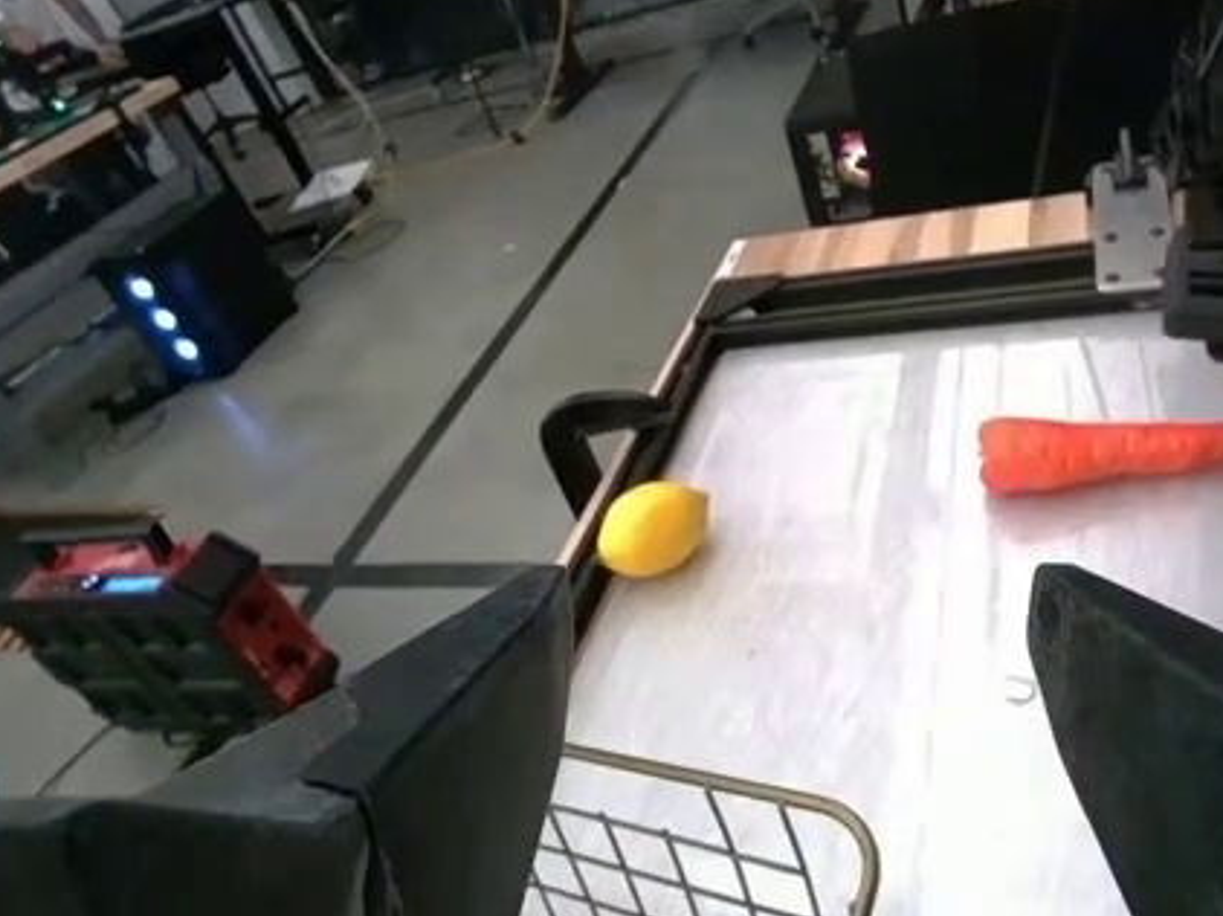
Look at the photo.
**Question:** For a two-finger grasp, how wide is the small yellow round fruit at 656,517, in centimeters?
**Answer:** 6.0 centimeters.

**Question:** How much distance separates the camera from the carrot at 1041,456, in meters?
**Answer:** 0.500 meters.

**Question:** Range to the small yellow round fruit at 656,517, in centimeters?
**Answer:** 53.8 centimeters.

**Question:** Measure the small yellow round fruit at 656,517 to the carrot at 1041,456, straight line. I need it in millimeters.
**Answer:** 214 millimeters.

